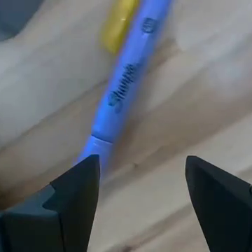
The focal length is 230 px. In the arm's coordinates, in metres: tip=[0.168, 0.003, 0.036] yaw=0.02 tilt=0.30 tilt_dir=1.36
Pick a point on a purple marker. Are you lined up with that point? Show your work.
Purple marker: pixel (126, 77)
Where the gripper would land: (137, 154)
Gap right in the picture ~ -0.009 m
Gap up in the picture ~ 0.047 m
Picture right, in the arm's axes = (cos(yaw), sin(yaw)) = (cos(0.02), sin(0.02)) = (1.000, 0.020)
Picture up, in the arm's axes = (-sin(yaw), cos(yaw)) = (-0.020, 1.000)
Move = gap right * picture right + gap up * picture up = -0.009 * (1.000, 0.020) + 0.047 * (-0.020, 1.000) = (-0.010, 0.047) m
Goal = tip + move = (0.168, 0.003) + (-0.010, 0.047) = (0.158, 0.050) m
Length of the move = sqrt((-0.010)**2 + 0.047**2) = 0.048 m
Lined up (within 0.02 m)? 0.048 >= 0.02, so no
